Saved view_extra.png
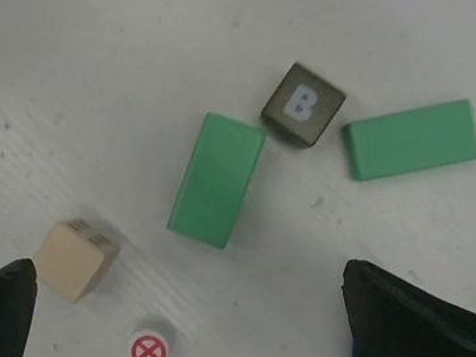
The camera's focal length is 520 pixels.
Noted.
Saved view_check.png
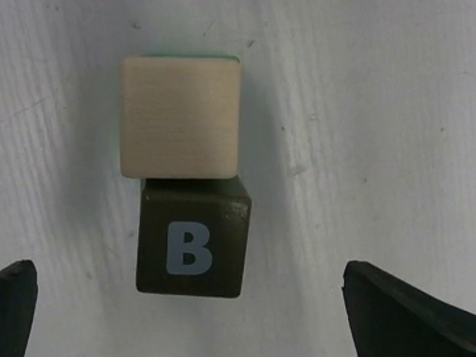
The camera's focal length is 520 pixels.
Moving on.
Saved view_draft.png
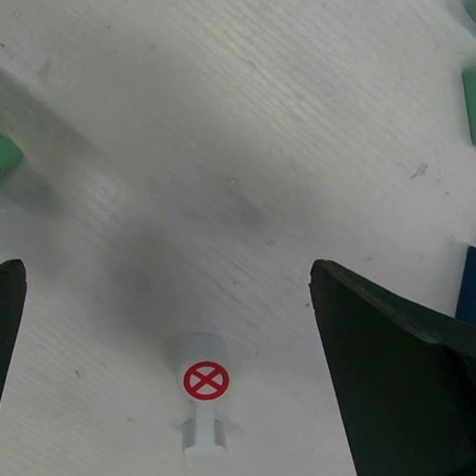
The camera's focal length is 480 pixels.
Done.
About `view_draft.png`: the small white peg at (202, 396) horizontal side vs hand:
right
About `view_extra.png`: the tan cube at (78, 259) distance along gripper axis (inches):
2.2
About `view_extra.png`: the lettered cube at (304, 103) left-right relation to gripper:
right
